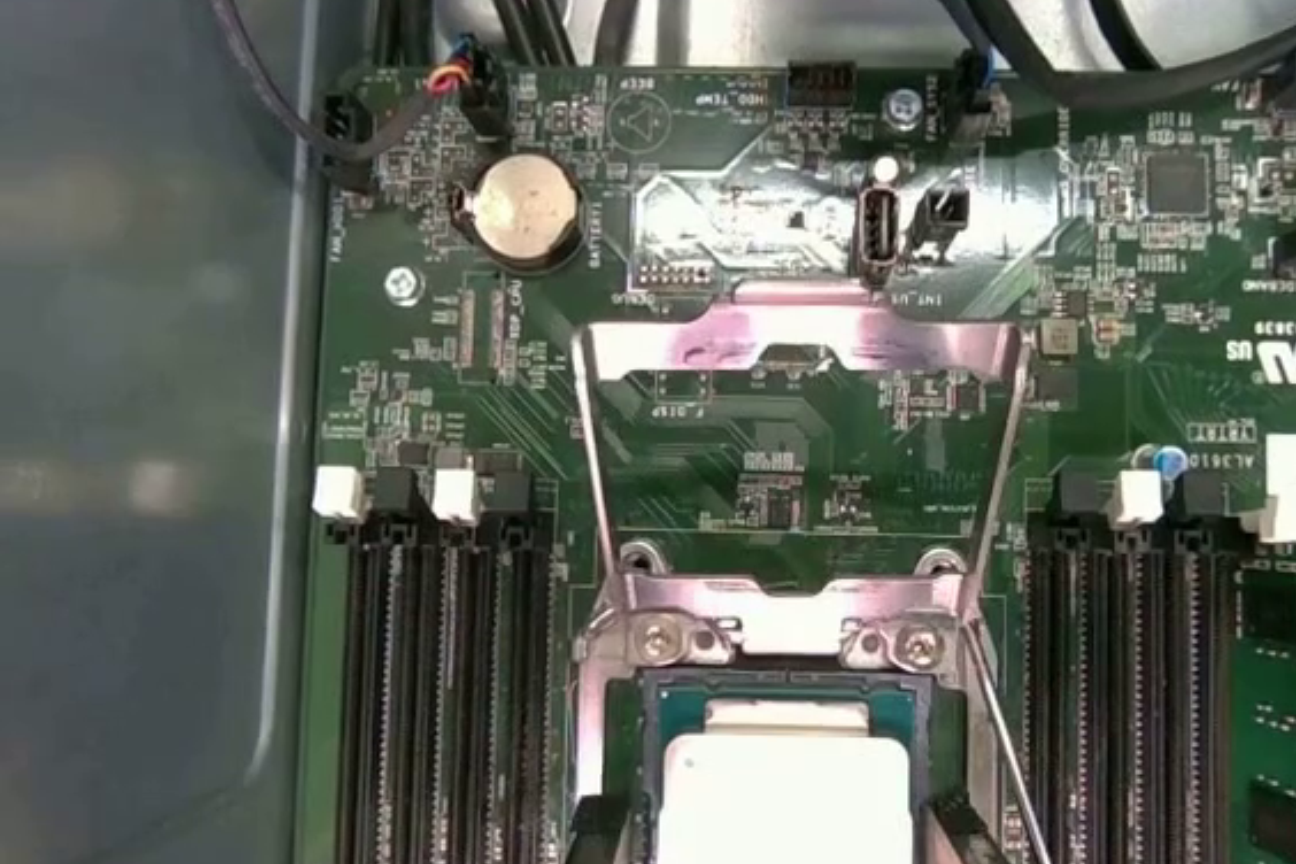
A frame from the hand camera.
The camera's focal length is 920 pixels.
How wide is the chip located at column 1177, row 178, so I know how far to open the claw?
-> 0.012m
